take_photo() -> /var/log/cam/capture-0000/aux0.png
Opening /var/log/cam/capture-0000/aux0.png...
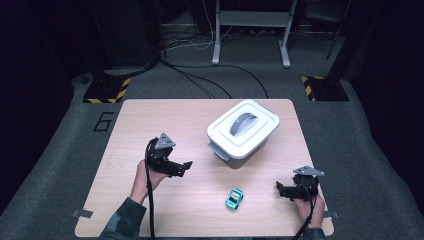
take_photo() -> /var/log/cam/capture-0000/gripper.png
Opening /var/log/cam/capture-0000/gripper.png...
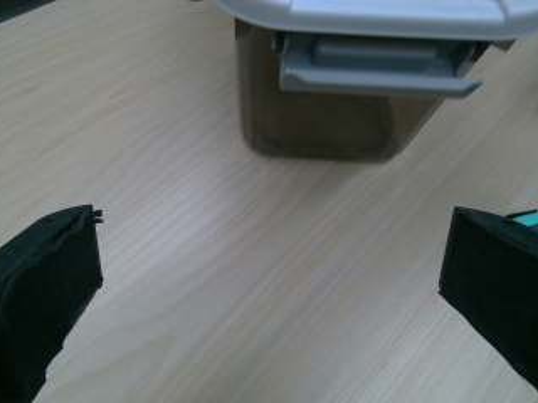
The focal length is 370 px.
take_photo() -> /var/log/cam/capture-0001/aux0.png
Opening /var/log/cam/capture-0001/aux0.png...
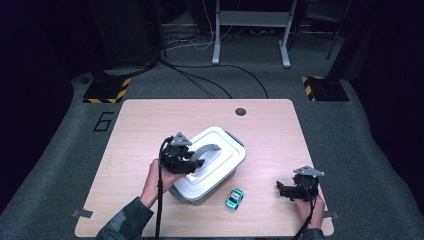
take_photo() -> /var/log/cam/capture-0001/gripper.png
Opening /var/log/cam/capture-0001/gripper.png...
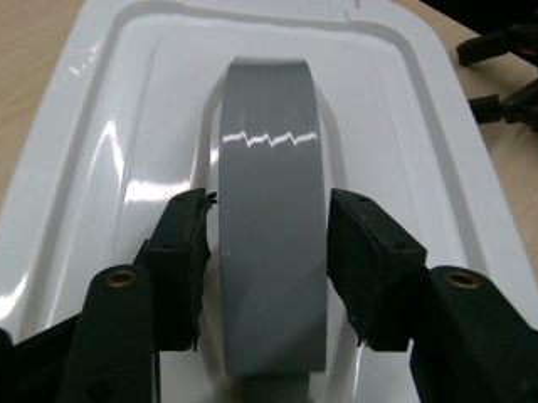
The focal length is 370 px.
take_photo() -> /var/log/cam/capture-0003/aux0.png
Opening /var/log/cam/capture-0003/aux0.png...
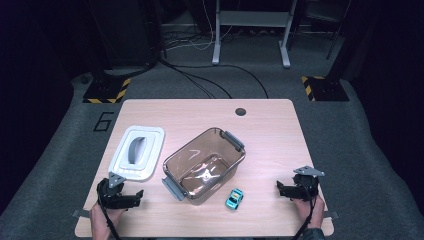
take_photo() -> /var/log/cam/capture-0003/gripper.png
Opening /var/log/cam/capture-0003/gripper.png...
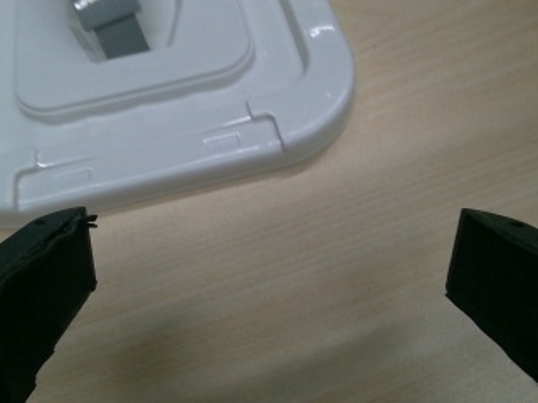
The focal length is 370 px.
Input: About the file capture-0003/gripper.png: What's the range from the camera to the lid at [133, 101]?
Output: 6 inches
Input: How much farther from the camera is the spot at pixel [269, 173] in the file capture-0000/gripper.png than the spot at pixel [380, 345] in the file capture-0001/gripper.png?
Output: 8 inches
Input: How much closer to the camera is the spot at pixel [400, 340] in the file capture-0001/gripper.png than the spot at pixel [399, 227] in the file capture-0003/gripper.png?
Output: 2 inches
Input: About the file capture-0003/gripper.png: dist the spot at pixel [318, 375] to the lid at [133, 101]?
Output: 5 inches
